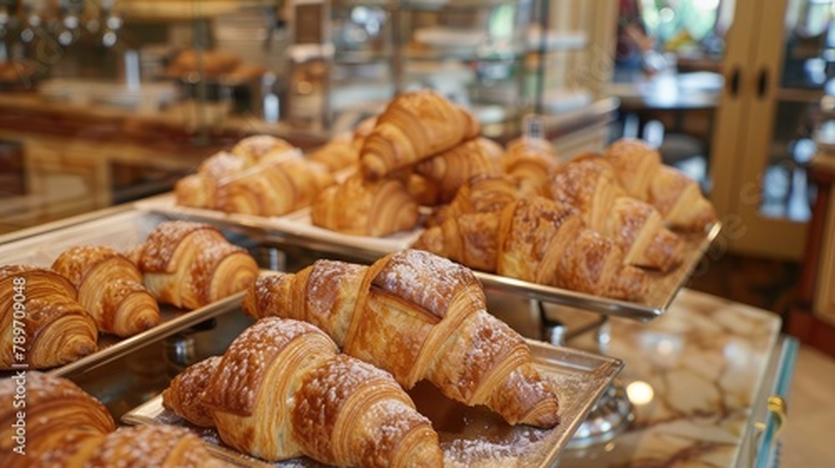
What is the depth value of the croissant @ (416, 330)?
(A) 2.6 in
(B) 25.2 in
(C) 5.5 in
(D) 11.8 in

B

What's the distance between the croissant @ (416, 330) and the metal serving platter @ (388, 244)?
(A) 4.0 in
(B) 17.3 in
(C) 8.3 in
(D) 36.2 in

C

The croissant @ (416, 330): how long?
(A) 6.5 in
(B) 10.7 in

A

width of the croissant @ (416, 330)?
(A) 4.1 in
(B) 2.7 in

B

